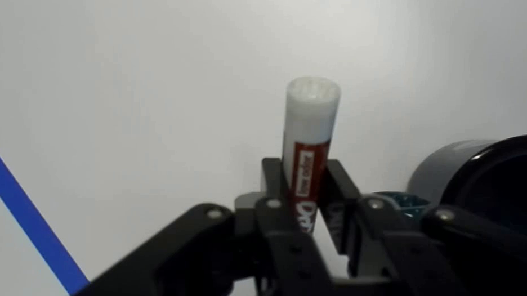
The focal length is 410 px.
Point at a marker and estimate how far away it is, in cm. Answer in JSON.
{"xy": [312, 92], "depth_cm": 14.5}
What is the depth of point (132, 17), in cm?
34.2
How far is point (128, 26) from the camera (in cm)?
34.3
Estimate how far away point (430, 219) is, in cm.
11.8
